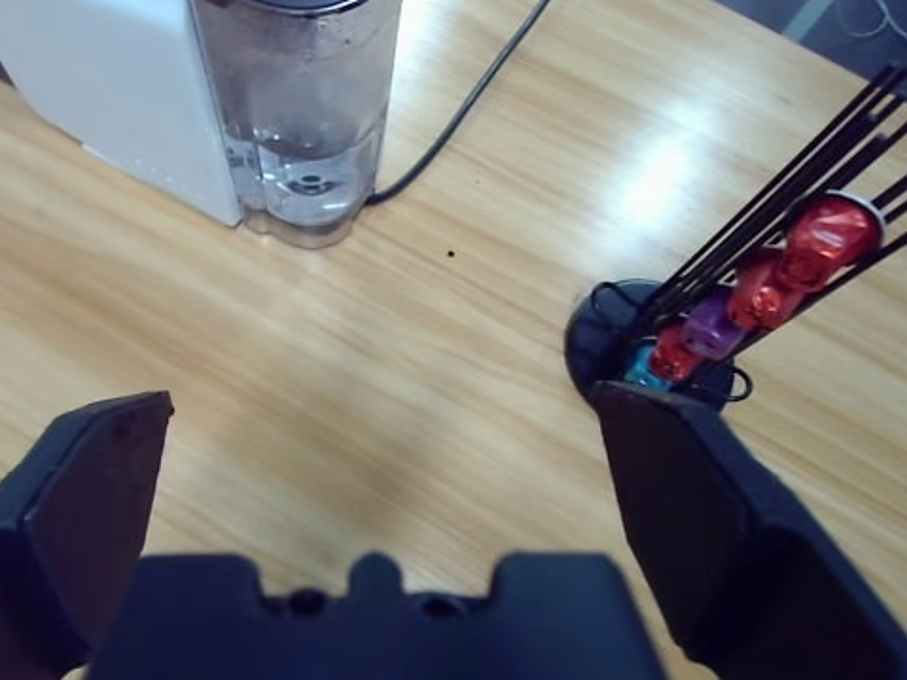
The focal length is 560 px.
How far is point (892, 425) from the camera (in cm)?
37.7
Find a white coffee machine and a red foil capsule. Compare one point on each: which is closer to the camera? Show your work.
White coffee machine: at (220, 69), depth ≈ 26.1 cm
Red foil capsule: at (839, 226), depth ≈ 21.2 cm
Depths: 21.2 < 26.1
Answer: red foil capsule
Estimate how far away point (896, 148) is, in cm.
45.2
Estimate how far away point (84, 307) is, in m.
0.355
